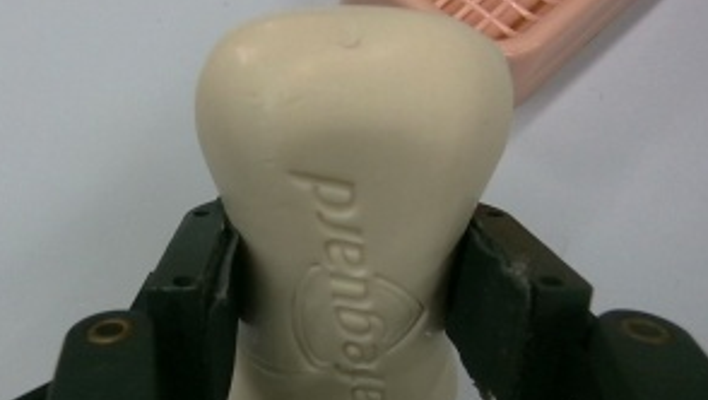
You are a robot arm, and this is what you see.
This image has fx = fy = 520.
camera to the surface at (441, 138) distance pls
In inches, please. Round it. Approximately 3 inches.
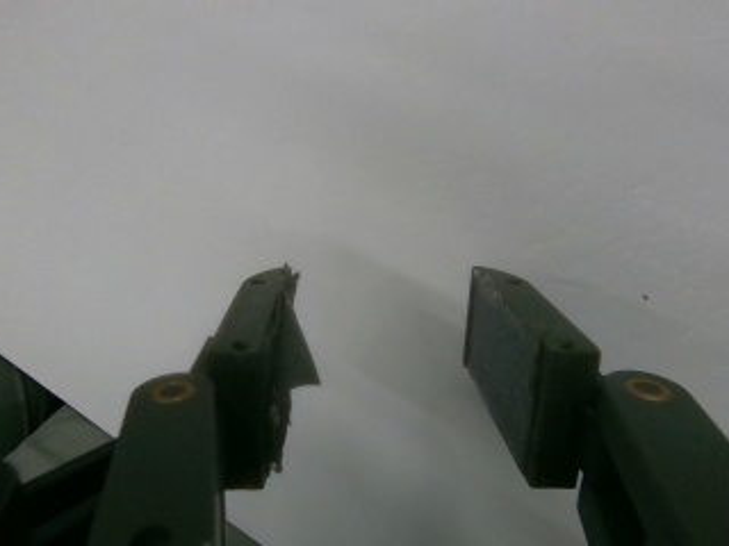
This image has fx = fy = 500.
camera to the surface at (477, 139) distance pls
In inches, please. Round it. Approximately 6 inches.
